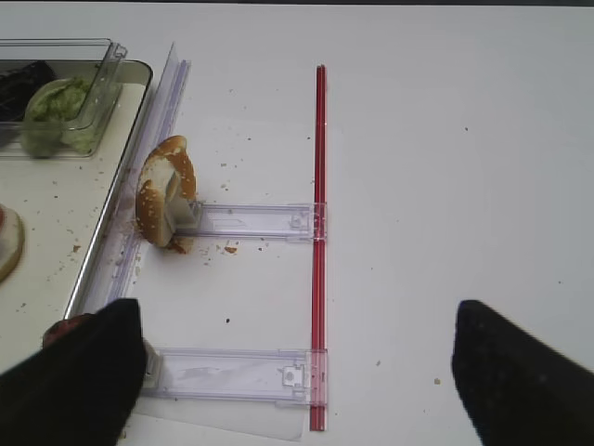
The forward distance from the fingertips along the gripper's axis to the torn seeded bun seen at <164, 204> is 22 centimetres.
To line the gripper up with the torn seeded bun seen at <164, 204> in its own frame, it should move 10 centimetres left and 5 centimetres down.
